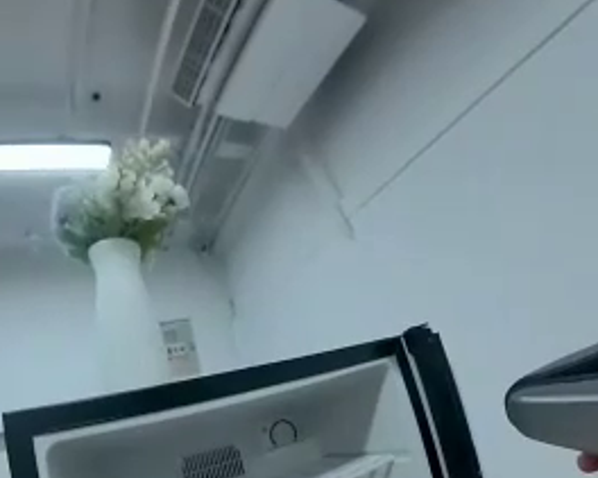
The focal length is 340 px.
- What distance is the point at (454, 207) from the camera at? Use a full sentence.
- The point at (454, 207) is at a depth of 1.67 meters.
- the point at (41, 374) vs the fridge at (270, 431), which is further away
Use a full sentence.
- Comparing the point at (41, 374) with the fridge at (270, 431), the object at greater depth is the point at (41, 374).
- Depth to the point at (3, 359), please. Use a full sentence.
- Along the camera's viewing axis, the point at (3, 359) is 2.04 meters out.
